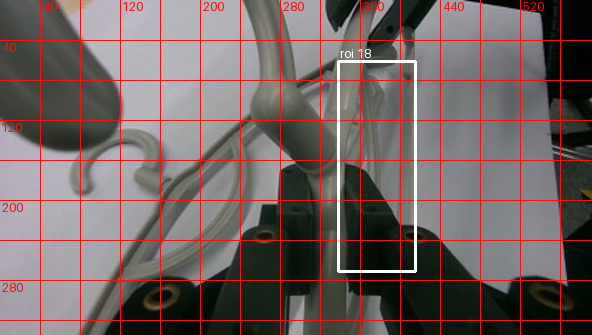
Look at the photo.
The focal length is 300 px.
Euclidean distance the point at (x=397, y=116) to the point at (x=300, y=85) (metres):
0.09
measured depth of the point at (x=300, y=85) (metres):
0.27
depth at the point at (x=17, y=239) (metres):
0.20
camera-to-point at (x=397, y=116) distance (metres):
0.27
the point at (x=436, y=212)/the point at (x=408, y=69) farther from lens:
point at (x=408, y=69)
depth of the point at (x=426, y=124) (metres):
0.26
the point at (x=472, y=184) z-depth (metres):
0.23
